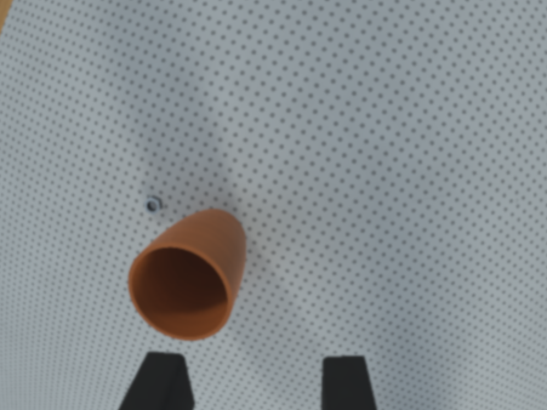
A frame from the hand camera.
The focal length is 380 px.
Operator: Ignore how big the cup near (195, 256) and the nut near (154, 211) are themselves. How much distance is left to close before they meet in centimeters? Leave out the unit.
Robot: 2.2
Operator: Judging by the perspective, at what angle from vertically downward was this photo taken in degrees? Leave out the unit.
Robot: 17
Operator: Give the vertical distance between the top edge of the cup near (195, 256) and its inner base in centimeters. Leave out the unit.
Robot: 8.8
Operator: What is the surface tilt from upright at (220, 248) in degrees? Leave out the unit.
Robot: 1
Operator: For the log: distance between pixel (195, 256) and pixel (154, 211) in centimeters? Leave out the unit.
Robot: 4.9
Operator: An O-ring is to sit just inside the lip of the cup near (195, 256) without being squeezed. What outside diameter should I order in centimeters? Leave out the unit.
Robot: 5.9
